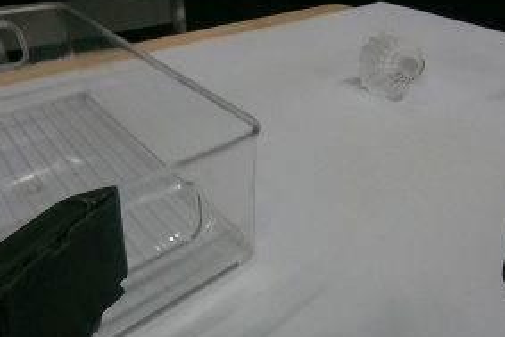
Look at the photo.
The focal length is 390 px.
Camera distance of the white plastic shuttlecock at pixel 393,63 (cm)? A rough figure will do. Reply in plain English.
The camera sees the white plastic shuttlecock at pixel 393,63 at a depth of 38cm.
